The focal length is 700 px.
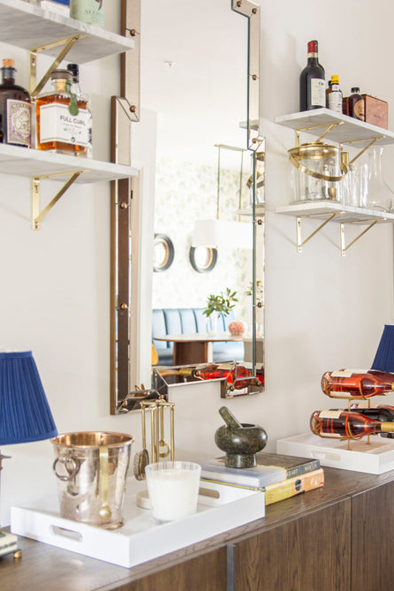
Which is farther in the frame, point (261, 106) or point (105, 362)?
point (261, 106)

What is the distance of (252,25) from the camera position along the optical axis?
219cm

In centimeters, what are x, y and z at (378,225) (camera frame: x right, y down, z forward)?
(76, -29, 293)

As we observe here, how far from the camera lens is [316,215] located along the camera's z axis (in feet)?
7.89

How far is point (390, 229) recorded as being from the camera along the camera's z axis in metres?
3.01

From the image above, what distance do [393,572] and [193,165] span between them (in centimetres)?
126

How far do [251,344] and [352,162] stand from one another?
0.84 meters

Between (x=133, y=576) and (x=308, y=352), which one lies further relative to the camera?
(x=308, y=352)

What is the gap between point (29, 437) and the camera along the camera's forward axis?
1225 millimetres

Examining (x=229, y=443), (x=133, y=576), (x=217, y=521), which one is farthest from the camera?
(x=229, y=443)

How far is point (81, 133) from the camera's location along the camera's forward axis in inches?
56.5

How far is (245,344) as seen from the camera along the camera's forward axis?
2171 mm

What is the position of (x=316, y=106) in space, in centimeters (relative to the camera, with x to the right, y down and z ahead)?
(40, -63, 231)

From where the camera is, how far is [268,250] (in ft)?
7.54

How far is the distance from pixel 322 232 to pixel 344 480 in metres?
0.99

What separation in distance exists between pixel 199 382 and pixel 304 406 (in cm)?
59

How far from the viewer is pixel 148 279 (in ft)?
5.97

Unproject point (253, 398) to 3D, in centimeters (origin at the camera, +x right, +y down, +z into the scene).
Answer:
(18, 33, 223)

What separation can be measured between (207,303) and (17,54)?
2.78ft

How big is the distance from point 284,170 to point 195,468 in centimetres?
122

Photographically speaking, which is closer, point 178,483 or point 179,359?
point 178,483

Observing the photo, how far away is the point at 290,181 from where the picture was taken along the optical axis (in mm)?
2375

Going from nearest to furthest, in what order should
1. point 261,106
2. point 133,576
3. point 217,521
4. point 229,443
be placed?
point 133,576 < point 217,521 < point 229,443 < point 261,106
